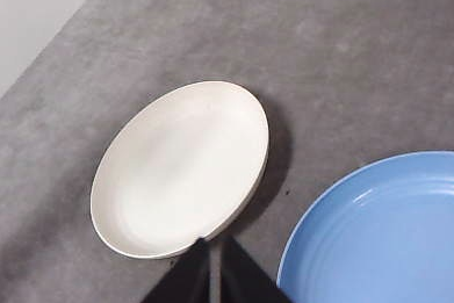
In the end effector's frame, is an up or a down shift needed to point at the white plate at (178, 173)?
To aim directly at the white plate at (178, 173), the end effector must shift, in its own frame, down.
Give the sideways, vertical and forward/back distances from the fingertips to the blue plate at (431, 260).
About 14.8 centimetres right, 14.1 centimetres down and 19.6 centimetres forward.
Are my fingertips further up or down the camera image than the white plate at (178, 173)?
In the camera image, the fingertips appear further down.
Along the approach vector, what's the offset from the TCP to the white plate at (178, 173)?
About 36.7 centimetres, forward only.
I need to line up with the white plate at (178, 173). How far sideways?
Just about 3.4 centimetres left.
